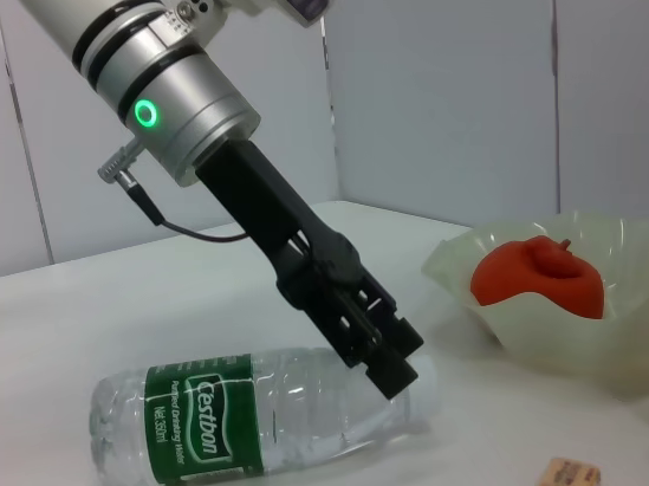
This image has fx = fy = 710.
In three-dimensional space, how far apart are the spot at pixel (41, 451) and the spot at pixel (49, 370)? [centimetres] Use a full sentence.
Taking depth into account, the spot at pixel (41, 451) and the spot at pixel (49, 370) are 12.5 centimeters apart.
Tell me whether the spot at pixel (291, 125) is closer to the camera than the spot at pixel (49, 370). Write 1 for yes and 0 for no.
0
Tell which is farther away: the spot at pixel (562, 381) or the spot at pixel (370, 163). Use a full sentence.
Ranking the spot at pixel (562, 381) and the spot at pixel (370, 163) by depth, the farther comes out as the spot at pixel (370, 163).
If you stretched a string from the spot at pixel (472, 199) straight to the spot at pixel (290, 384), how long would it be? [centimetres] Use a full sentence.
A straight line from the spot at pixel (472, 199) to the spot at pixel (290, 384) would be 48.5 centimeters long.
